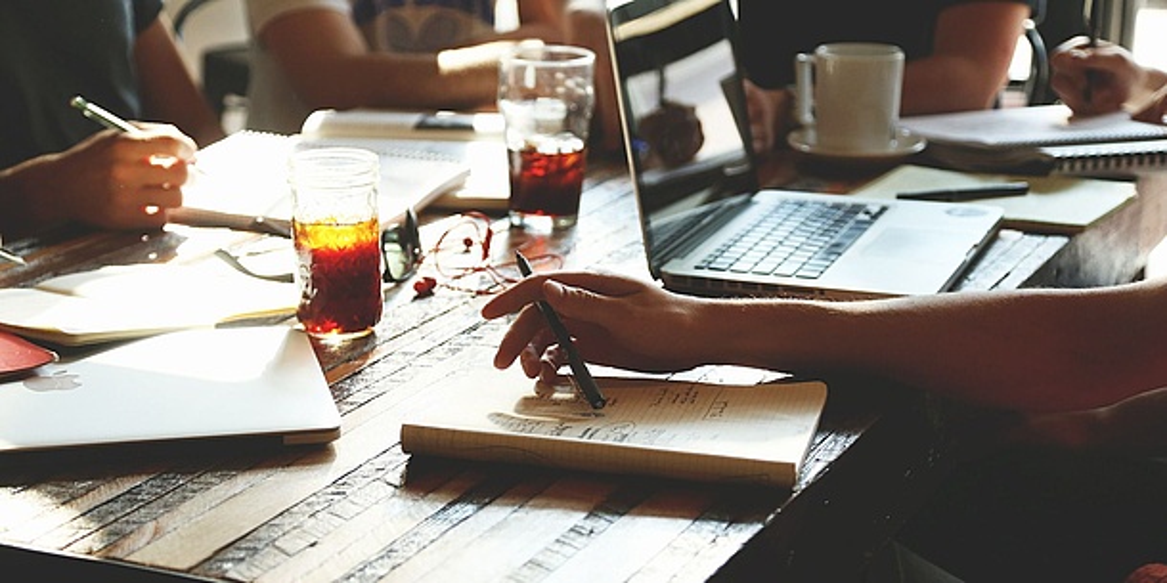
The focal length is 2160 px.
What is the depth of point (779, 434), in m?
1.132
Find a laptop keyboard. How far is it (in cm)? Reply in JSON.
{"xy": [794, 239], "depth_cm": 148.2}
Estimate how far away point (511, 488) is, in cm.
111.1
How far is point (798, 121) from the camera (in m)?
1.817
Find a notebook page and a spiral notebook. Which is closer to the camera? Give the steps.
Notebook page: at (624, 425), depth ≈ 114.4 cm
Spiral notebook: at (266, 192), depth ≈ 157.4 cm
Compare the depths: 114.4 < 157.4
Closer: notebook page
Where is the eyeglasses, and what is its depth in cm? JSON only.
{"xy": [391, 255], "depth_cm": 141.1}
